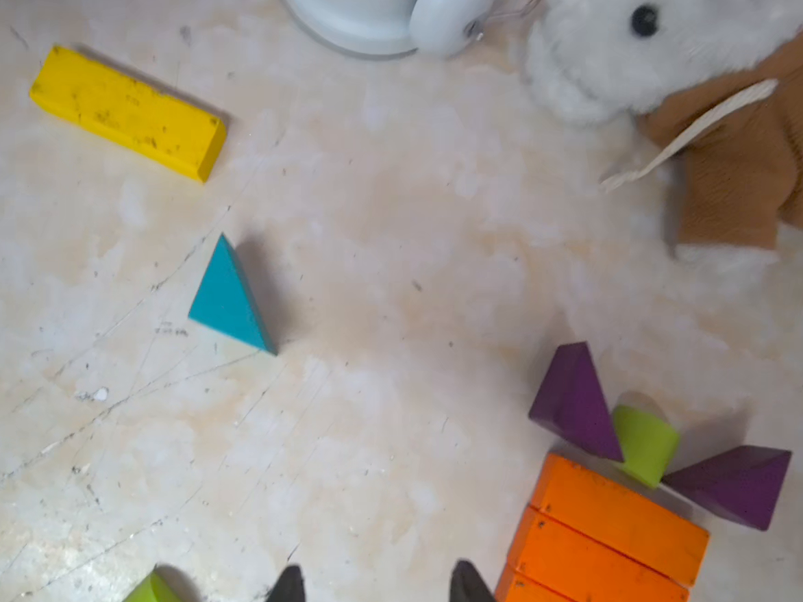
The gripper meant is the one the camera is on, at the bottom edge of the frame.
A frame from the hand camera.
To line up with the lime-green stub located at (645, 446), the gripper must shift right.
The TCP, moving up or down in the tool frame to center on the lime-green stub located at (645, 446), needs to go 6.9 centimetres down.
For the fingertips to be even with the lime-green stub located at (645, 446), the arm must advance 13.4 centimetres.
